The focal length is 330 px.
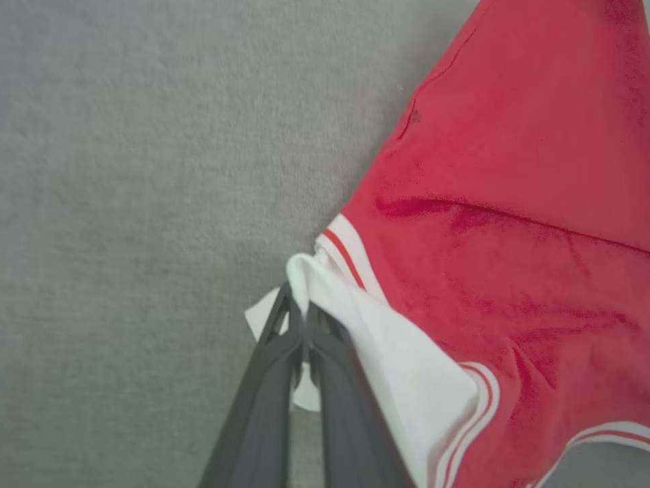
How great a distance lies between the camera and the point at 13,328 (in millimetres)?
115

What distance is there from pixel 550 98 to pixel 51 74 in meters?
0.29

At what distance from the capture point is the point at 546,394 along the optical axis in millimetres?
174

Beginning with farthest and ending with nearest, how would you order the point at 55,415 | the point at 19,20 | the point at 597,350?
the point at 597,350 → the point at 19,20 → the point at 55,415

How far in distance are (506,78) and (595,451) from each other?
0.775 ft

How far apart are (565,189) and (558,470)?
0.552 feet

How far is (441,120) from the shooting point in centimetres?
19.3

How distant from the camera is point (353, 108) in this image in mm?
189

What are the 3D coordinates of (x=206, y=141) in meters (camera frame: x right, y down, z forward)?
(-0.056, -0.049, 0.154)

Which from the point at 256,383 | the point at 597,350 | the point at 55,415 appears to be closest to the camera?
the point at 256,383

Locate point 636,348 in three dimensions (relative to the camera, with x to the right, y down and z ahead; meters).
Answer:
(0.202, 0.068, 0.216)

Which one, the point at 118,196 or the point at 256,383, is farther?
the point at 118,196

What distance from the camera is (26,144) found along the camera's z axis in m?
0.13

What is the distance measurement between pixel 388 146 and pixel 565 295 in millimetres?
141

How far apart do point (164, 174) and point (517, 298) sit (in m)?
0.20

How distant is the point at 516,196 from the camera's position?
0.663 feet

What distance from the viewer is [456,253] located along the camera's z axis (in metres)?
0.18

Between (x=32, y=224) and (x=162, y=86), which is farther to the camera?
(x=162, y=86)

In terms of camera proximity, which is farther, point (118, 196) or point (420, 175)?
point (420, 175)

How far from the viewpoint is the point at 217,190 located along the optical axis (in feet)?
0.49

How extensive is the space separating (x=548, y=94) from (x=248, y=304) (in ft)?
0.78

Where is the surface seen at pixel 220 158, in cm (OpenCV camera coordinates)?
(-4.9, -4.1, 15.5)

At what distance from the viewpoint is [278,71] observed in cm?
18.0
